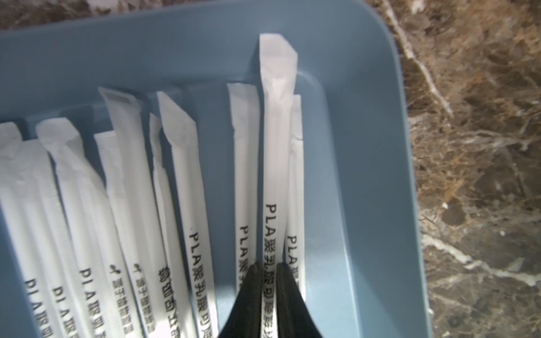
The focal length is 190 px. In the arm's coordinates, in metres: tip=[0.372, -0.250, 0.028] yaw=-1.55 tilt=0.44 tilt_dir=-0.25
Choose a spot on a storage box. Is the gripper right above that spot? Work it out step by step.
Storage box: at (181, 49)
Spot straight below the gripper: (265, 271)
Gap right in the image ≈ -0.033 m
Gap up in the image ≈ 0.092 m
Image right, in the arm's axes = (cos(yaw), sin(yaw)) = (cos(-1.55), sin(-1.55)) = (0.021, -1.000)
Image up, in the arm's axes = (-sin(yaw), cos(yaw)) = (1.000, 0.021)
Move = gap right × image right + gap up × image up = -0.033 × (0.021, -1.000) + 0.092 × (1.000, 0.021) = (0.091, 0.035) m
Goal = tip + move = (0.372, -0.250) + (0.091, 0.035) = (0.463, -0.215) m
Length of the move = √(0.091² + 0.035²) = 0.097 m
Lined up (within 0.02 m)? 0.097 ≥ 0.02, so no
